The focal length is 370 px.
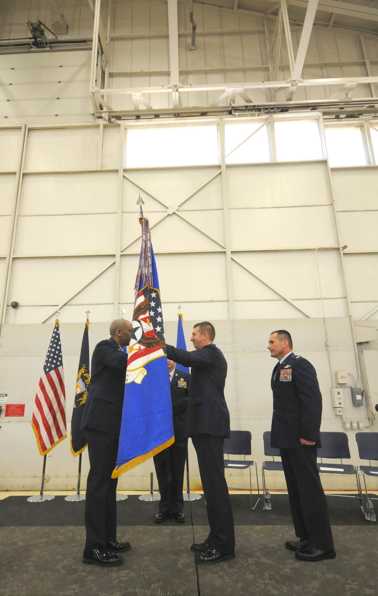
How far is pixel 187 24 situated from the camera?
9625 millimetres

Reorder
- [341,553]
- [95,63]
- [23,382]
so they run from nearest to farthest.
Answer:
[341,553] < [23,382] < [95,63]

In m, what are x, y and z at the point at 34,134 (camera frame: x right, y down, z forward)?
(-3.64, -3.85, 8.69)

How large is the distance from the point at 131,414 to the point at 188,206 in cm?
597

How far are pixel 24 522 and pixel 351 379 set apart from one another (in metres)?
5.70

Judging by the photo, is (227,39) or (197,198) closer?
(197,198)

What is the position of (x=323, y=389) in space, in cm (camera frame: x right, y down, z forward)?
(249, 170, 681)

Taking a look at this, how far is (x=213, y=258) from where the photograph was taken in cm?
777

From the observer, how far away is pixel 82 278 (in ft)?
25.2

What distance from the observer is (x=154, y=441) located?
114 inches

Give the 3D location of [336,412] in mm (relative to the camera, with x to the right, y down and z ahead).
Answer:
(2680, 2091, 6703)

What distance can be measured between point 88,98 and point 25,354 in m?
6.41

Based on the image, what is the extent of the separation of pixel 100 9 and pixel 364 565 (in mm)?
11384

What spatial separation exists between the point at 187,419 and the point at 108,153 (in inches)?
284

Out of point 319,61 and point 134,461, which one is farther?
point 319,61

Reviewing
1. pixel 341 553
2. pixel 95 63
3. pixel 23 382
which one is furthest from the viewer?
pixel 95 63

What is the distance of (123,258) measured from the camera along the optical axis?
7.73m

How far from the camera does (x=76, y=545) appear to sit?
2.99 meters

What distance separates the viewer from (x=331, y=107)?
8516 millimetres

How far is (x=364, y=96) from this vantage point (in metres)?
9.03

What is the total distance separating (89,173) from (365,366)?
702cm

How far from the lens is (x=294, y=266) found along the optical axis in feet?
25.2

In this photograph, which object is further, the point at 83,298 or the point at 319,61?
the point at 319,61
